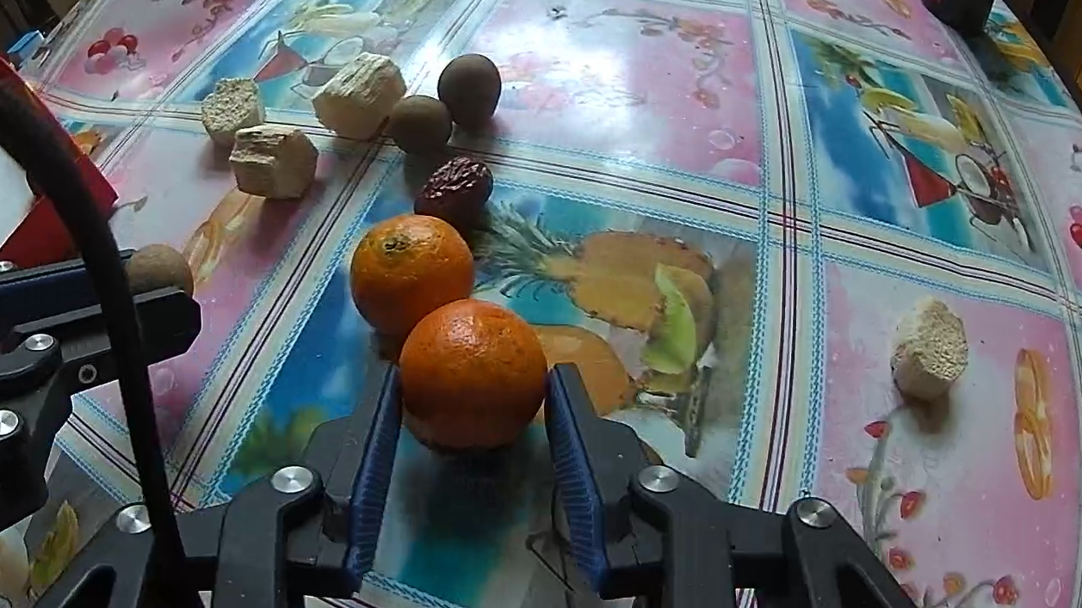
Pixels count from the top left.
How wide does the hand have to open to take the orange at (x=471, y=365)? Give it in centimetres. 3.2 centimetres.
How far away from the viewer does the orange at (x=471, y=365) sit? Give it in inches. 4.3 inches.
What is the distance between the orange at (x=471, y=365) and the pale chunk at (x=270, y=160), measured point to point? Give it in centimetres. 10.4 centimetres.
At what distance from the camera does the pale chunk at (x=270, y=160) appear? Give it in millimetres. 168 millimetres.
